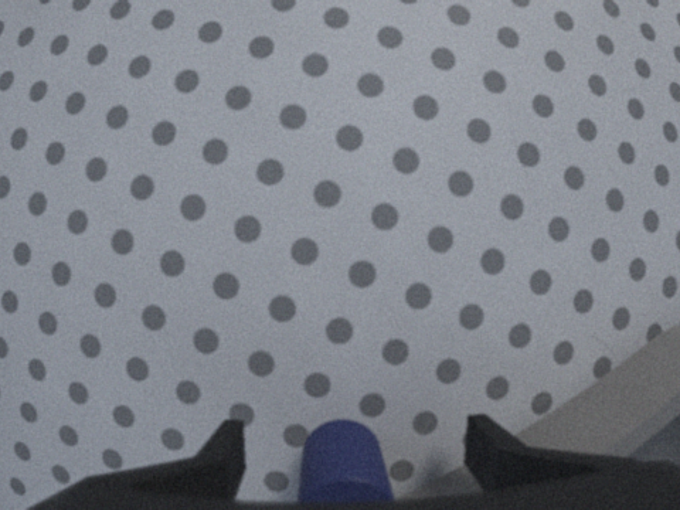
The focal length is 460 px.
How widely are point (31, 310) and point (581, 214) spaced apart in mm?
185

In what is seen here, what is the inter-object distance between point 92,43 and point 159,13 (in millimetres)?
25

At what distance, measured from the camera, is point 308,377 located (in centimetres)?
13.5

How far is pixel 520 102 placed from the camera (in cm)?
13.5

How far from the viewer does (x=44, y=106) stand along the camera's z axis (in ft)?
0.425

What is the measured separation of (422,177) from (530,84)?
5.0 centimetres

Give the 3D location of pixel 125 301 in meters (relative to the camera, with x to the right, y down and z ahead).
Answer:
(-0.066, 0.014, 0.132)

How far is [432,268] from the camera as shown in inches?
5.32

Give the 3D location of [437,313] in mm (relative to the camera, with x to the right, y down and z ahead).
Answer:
(29, 18, 135)

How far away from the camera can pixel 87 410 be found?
5.21 inches

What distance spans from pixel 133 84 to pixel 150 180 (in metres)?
0.033

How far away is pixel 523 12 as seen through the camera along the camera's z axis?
135 millimetres

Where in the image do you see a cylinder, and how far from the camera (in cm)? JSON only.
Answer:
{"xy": [343, 465], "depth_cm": 10.3}

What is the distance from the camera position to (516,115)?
0.135 m

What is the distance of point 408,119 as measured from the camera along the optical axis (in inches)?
5.27
